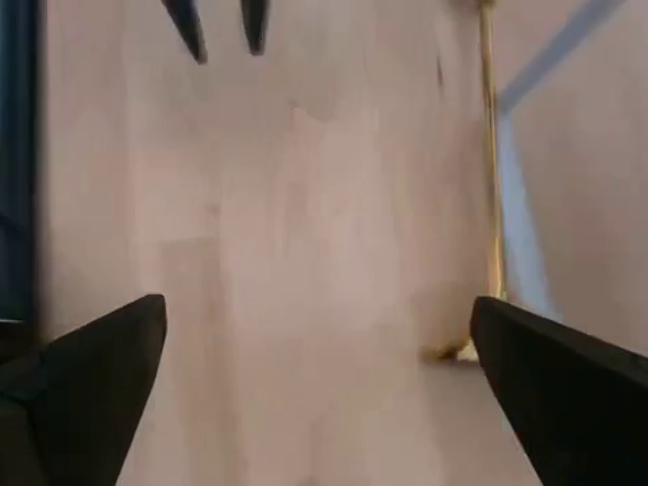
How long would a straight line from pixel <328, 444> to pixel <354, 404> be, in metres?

0.023 m

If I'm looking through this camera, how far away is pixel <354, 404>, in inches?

8.6 in

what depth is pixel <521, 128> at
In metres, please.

0.259 m

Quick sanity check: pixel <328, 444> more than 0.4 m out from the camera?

No

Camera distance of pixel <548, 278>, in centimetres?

24.1 cm

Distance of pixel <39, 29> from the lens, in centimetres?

25.0 cm

